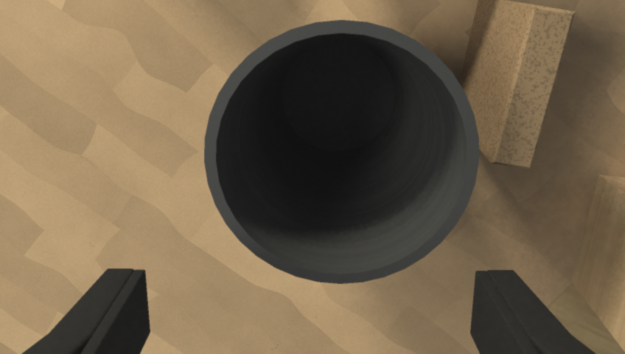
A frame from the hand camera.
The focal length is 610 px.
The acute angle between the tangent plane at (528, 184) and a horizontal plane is 0°.
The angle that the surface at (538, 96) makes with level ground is 0°.
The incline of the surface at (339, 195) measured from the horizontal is 83°.
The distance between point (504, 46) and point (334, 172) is 7.2 cm.
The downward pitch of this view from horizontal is 71°.
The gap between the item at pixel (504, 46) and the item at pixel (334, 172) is 1.2 cm.
